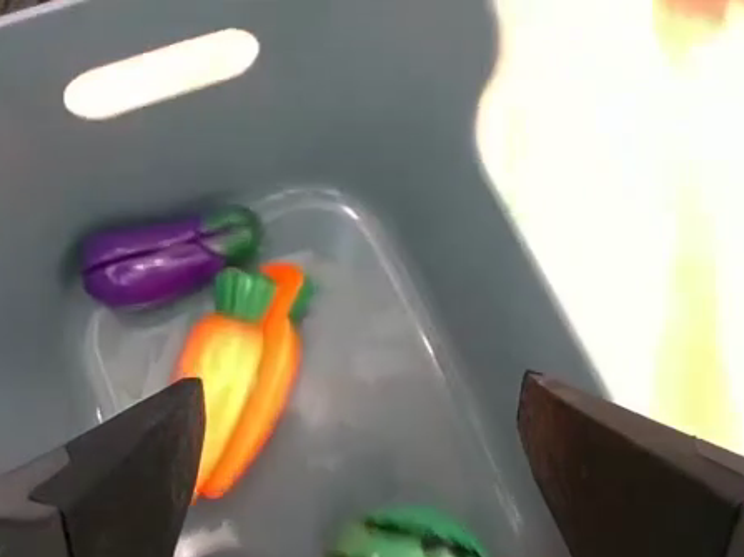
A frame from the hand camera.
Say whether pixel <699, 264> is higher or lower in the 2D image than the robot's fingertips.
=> In the 2D image, pixel <699, 264> appears higher than the robot's fingertips.
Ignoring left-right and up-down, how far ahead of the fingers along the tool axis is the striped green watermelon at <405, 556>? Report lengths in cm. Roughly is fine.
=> Looks like 3 cm.
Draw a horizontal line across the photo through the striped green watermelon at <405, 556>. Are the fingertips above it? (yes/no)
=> Yes.
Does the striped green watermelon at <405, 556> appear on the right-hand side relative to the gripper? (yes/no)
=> yes
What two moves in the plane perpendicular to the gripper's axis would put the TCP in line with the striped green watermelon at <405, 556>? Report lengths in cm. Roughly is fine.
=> You'd move 2 cm to the right and 7 cm down.
